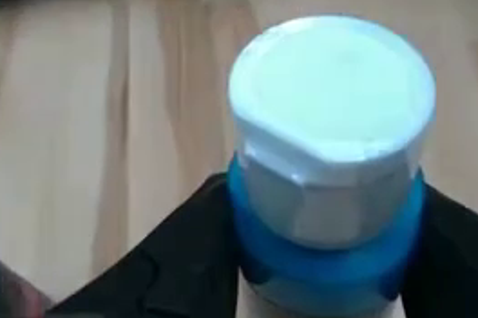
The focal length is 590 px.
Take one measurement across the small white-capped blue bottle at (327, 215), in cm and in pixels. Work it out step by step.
Actual size ≈ 2.8 cm
Edge pixels: (236, 215), (420, 215)
Size in the image = 420 − 236 = 184 px
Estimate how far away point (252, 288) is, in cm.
9.7
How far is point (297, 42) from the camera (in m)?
0.087
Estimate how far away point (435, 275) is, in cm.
8.3
